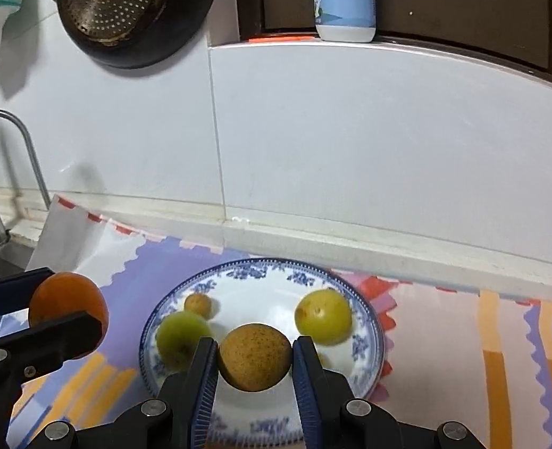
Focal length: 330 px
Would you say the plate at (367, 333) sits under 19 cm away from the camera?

No

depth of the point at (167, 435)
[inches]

Roughly 2.5 in

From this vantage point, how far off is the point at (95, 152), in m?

Roughly 0.411 m

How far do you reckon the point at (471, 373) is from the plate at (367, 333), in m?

Roughly 0.110 m

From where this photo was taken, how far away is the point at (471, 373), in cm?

Roughly 23.7 cm

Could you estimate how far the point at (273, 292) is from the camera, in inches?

Roughly 13.3 in

